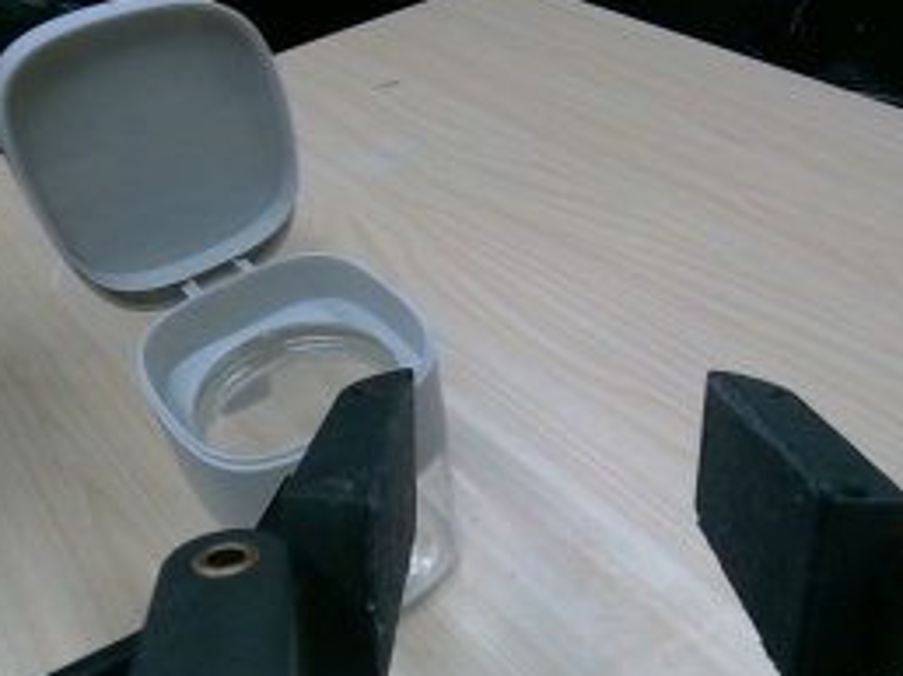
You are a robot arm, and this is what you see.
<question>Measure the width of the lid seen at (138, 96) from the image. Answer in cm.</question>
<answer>7.5</answer>
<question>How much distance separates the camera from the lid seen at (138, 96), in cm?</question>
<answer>19.9</answer>
